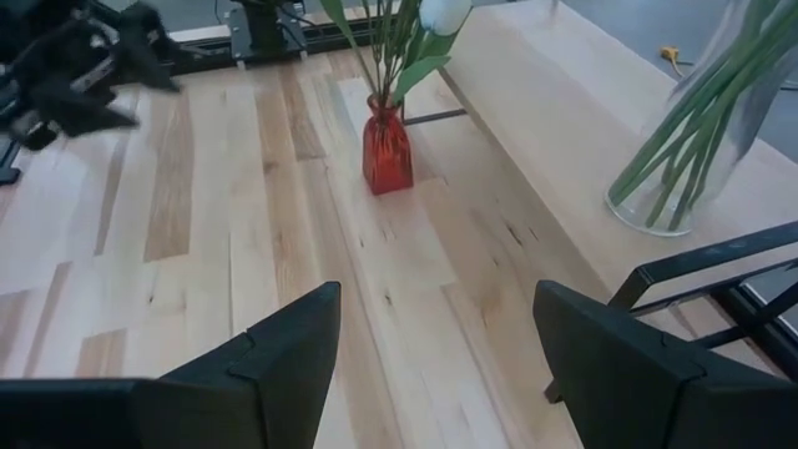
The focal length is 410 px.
[INFO] the red vase observed depth: 45.2 cm.
[INFO] grip width for the red vase: 5.3 cm.
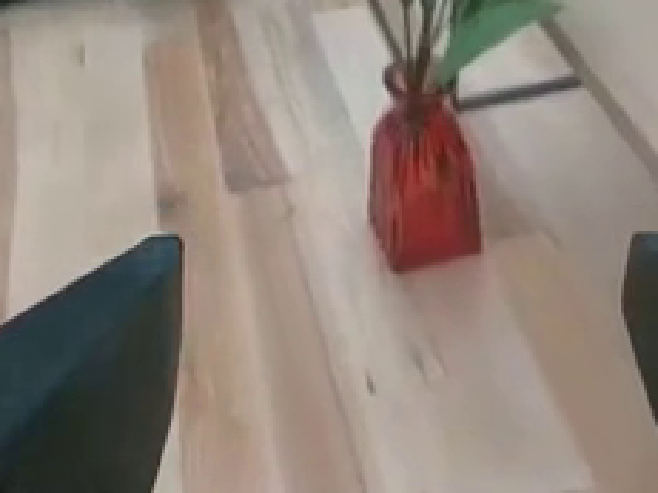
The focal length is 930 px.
[INFO] the red vase observed depth: 48.3 cm.
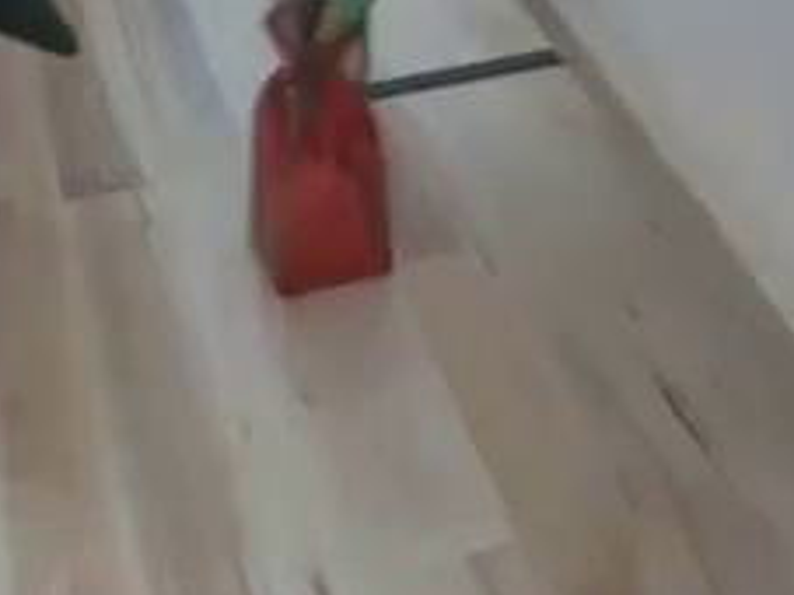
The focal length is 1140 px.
[INFO] the red vase observed depth: 44.4 cm.
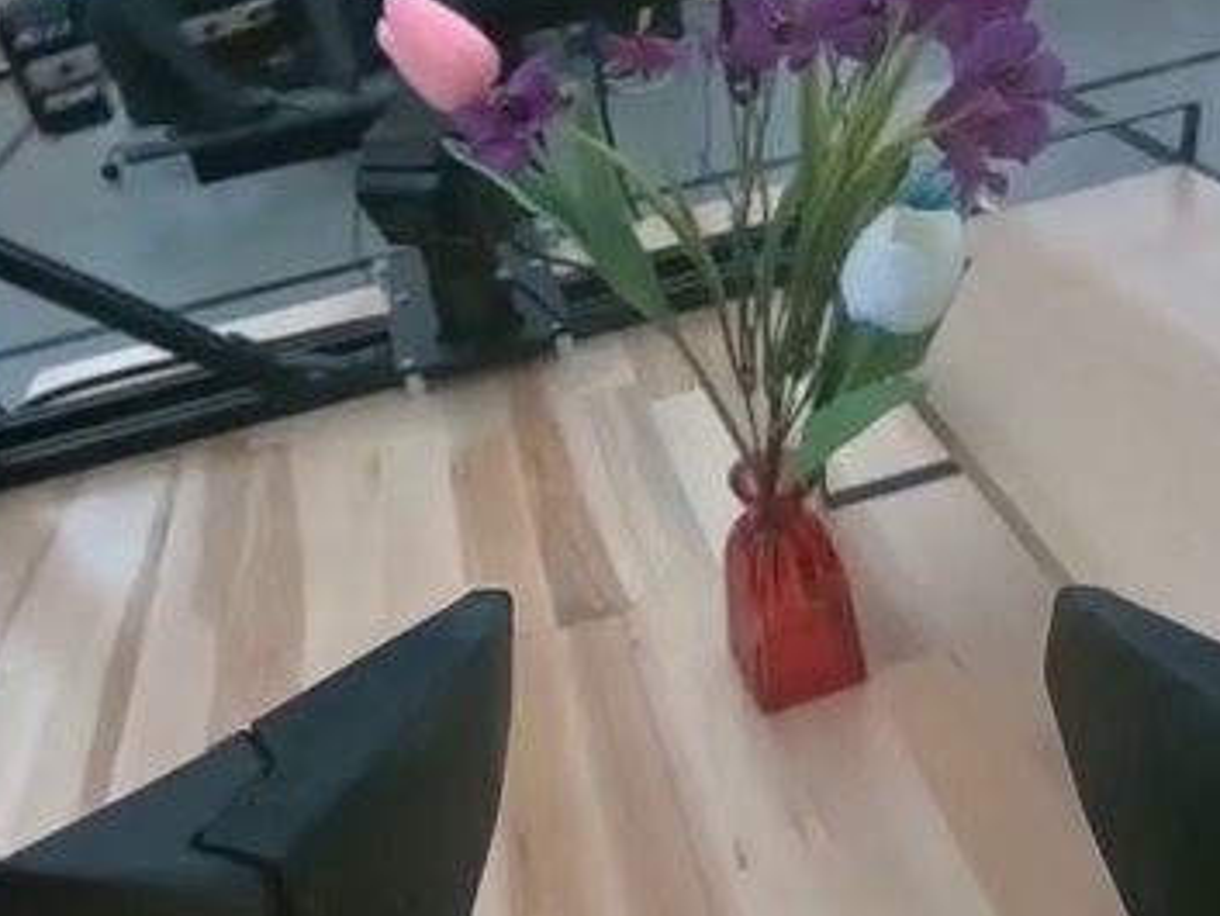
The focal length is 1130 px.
[INFO] the red vase observed depth: 48.6 cm.
